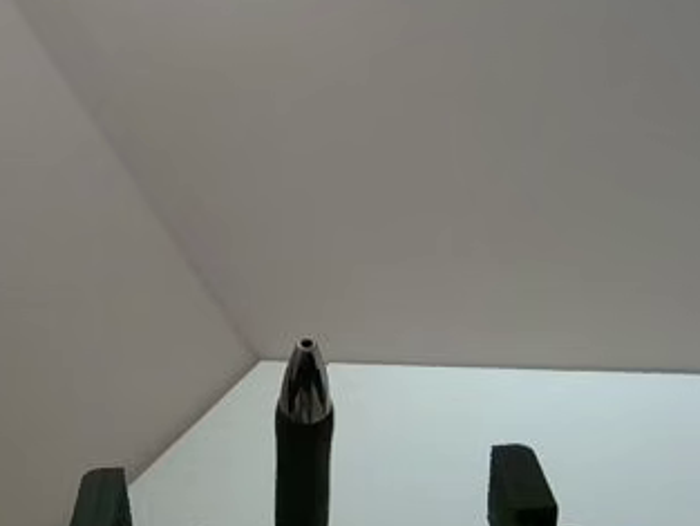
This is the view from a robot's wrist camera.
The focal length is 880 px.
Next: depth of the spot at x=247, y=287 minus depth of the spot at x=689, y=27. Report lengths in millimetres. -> 500 mm.
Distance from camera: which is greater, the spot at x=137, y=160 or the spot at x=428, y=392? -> The spot at x=137, y=160.
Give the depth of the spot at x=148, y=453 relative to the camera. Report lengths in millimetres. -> 961 mm.
